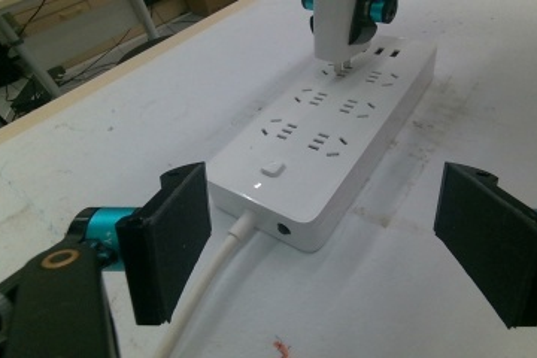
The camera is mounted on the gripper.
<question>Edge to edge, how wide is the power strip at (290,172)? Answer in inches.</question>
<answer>About 3.5 in, judging by the image.</answer>
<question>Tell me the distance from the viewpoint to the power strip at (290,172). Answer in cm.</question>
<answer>Maybe 19.5 cm.</answer>
